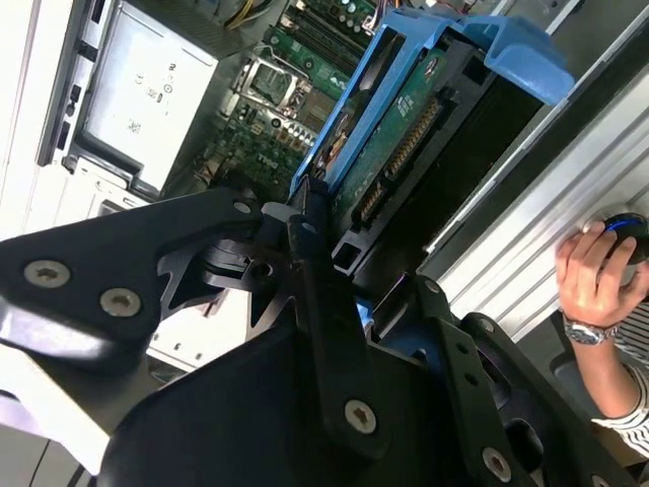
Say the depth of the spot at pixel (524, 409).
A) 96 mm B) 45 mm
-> A
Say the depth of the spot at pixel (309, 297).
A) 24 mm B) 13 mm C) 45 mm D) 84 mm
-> D
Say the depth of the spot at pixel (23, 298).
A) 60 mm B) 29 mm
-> A
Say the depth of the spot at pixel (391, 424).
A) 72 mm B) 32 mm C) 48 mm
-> A
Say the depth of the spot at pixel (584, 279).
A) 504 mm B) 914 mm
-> A
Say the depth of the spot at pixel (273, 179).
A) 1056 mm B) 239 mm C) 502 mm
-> C
